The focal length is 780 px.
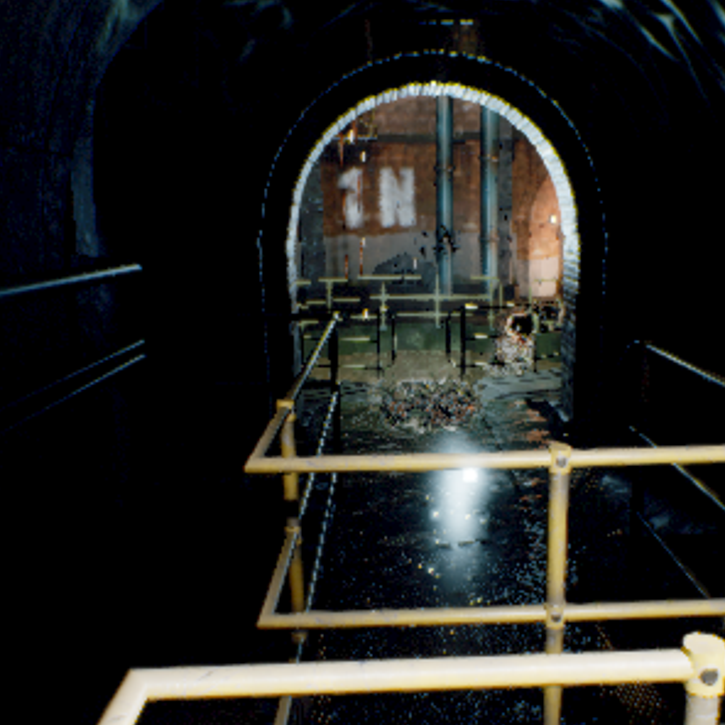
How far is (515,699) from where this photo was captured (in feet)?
15.2

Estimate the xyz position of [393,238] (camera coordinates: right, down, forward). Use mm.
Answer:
(1037, -3500, 23462)

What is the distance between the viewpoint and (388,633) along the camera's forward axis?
551 centimetres

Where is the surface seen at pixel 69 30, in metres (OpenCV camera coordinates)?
(-1.34, -1.52, 3.94)

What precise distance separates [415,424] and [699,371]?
7.93 m

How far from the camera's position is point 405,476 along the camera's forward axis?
8961 mm

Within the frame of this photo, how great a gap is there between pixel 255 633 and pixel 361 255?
62.1ft

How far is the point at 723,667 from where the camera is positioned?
1.14 m

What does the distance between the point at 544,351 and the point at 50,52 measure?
15.9 meters

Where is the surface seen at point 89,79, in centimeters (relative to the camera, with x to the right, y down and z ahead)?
(-139, -144, 435)

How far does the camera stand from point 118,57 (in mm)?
6746

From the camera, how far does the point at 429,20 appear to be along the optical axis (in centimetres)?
797

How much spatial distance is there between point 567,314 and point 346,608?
5047 mm

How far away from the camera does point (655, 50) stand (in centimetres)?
632

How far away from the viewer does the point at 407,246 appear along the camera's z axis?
23503mm

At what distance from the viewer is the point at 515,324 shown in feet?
66.8

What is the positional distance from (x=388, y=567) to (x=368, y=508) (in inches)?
56.6

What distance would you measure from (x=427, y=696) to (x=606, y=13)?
215 inches
